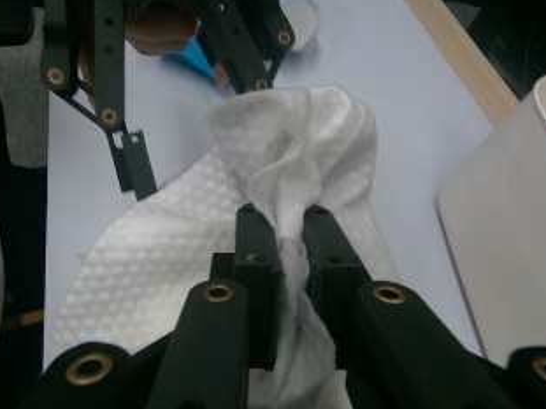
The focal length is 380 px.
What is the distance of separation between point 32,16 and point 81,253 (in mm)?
300

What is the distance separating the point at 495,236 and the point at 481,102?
0.280m

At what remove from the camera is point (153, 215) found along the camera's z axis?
122 mm

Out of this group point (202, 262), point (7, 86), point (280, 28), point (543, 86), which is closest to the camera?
point (202, 262)

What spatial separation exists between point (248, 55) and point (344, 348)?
12.4cm

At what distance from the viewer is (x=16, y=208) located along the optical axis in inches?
16.06

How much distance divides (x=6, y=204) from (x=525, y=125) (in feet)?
1.635

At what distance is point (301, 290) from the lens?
0.087 m

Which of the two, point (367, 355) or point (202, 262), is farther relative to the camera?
point (202, 262)

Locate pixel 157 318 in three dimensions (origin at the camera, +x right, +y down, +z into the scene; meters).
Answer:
(-0.035, 0.034, 0.112)

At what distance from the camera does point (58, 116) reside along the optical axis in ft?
1.265

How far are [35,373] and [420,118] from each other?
501 mm

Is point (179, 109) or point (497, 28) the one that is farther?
point (497, 28)

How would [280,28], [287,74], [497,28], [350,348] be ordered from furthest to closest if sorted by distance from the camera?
1. [497,28]
2. [287,74]
3. [280,28]
4. [350,348]

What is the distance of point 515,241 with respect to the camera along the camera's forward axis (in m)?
0.298

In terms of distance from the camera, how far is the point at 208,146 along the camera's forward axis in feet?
1.305

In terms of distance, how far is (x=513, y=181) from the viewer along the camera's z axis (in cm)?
29.9

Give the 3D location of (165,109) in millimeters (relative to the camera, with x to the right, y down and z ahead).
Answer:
(-119, -105, 414)

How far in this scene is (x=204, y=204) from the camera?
0.126m

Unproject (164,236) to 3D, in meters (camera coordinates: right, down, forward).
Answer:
(-0.034, 0.010, 0.115)

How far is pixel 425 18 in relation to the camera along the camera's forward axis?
60.4 cm

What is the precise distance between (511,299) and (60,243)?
0.366m

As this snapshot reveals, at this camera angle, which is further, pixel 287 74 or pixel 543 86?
pixel 287 74
